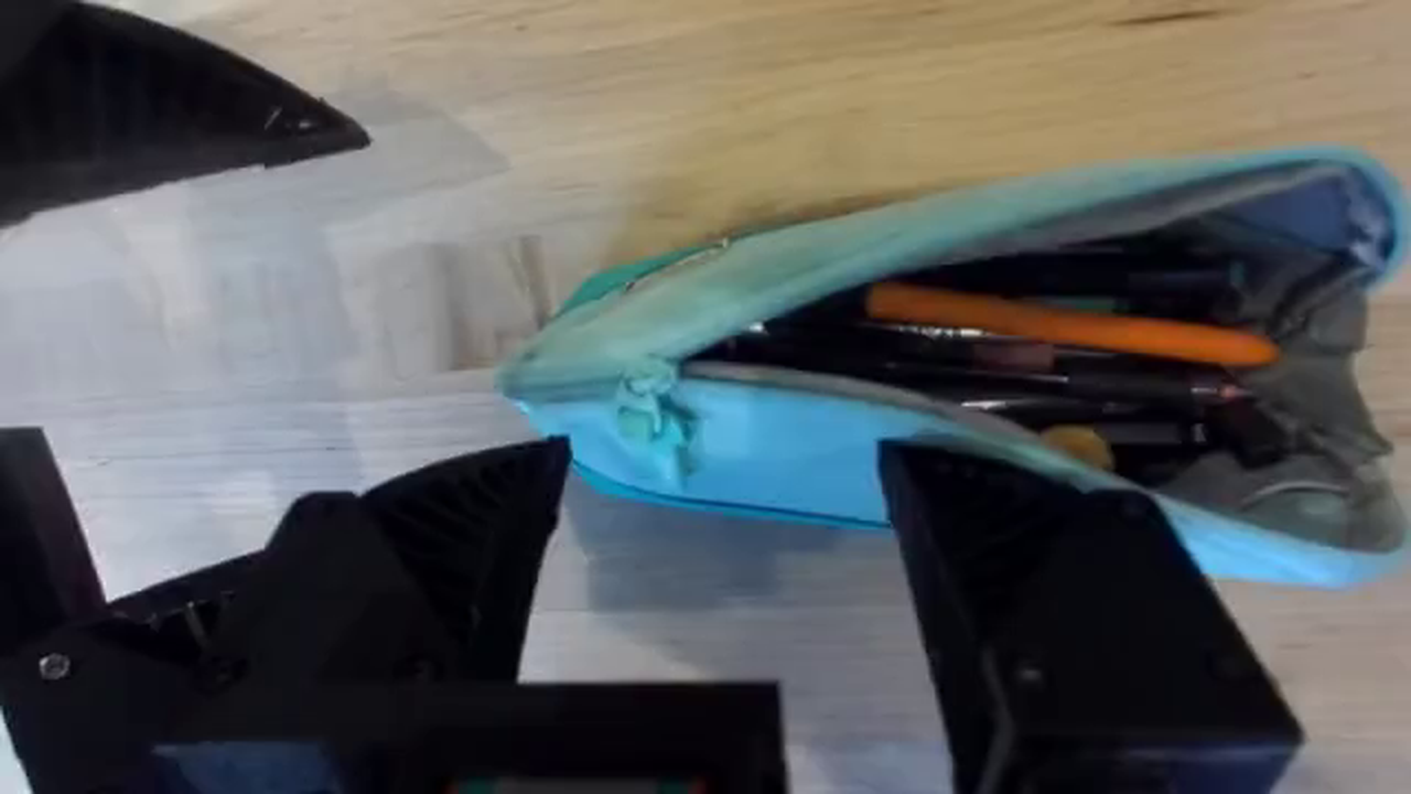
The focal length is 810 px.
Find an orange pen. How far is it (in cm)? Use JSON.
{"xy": [1070, 323], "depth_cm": 22.0}
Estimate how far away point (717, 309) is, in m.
0.204
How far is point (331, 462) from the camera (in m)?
0.305
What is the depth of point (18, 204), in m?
0.173
